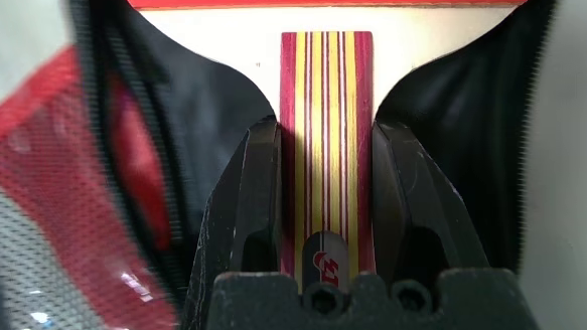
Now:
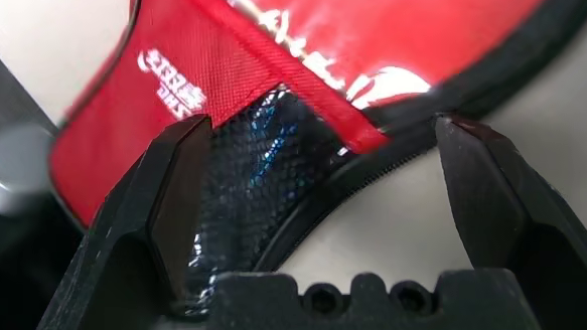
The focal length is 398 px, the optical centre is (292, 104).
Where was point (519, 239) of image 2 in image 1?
on the gripper
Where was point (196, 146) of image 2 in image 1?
on the gripper
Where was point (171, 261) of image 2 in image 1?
on the gripper
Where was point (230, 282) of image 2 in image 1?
on the gripper
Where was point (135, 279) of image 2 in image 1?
on the gripper
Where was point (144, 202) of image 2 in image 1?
on the gripper
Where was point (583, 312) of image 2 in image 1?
on the gripper
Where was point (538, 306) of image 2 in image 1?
on the gripper
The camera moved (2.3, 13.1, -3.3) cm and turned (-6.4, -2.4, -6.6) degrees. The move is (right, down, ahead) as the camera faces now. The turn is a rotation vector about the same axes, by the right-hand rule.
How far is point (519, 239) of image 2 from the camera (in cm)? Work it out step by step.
Same point in image 1: it moves with the camera, so can't triangulate
Estimated depth ≈ 7.7 cm
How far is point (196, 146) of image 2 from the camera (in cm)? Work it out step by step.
Same point in image 1: it moves with the camera, so can't triangulate
Estimated depth ≈ 10.7 cm
